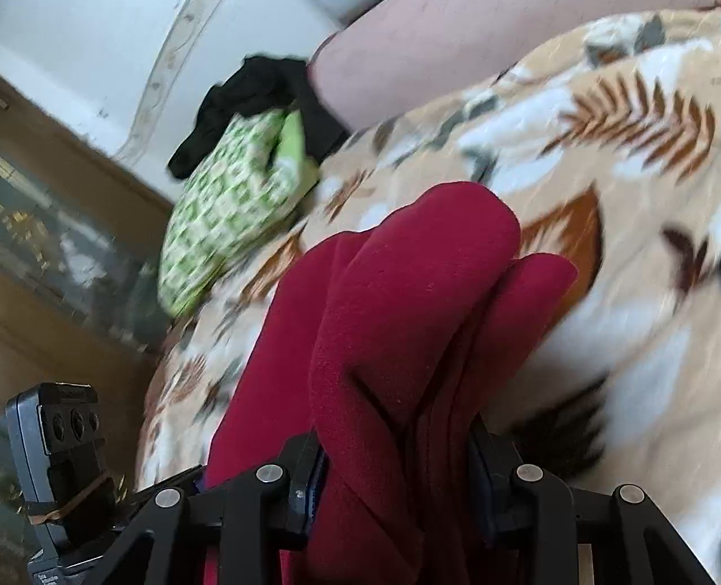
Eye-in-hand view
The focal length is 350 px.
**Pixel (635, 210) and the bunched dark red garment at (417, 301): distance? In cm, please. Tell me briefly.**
Around 19.9 centimetres.

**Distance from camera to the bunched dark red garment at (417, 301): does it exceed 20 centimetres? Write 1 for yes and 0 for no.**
0

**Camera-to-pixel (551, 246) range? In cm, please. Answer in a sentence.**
It's 21.9 centimetres away.

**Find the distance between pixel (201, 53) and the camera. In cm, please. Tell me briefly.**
Roughly 71.7 centimetres.

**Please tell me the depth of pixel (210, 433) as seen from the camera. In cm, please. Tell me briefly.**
Somewhere near 41.7 centimetres.

